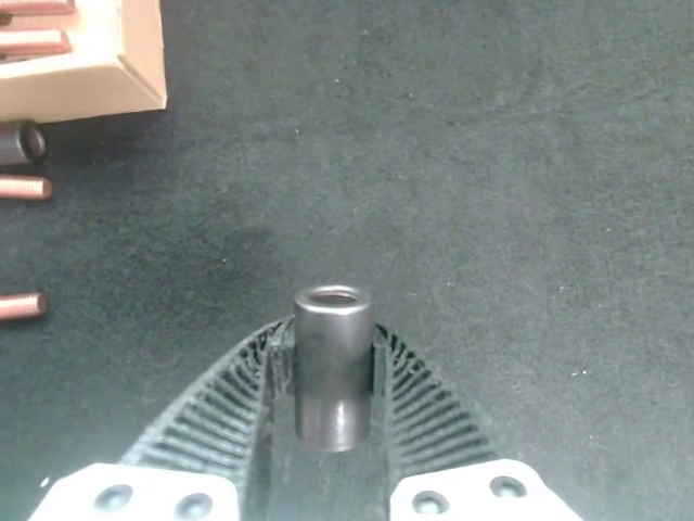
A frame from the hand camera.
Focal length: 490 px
- How much farther from the camera is the surface at (339, 100) than the dark grey metal sleeve at (333, 380) (cm)?
= 9.4
- Work out how far the surface at (56, 456) is from the camera's viewpoint. I need it in cm.
= 20.0
- How far apart, point to point, are the dark grey metal sleeve at (333, 380) and the surface at (339, 100) (cm)?
= 13.5
- Find the depth of the surface at (221, 479). I need it in cm.
= 7.9
- Report the depth value at the surface at (48, 26). I need it in cm.
= 21.5
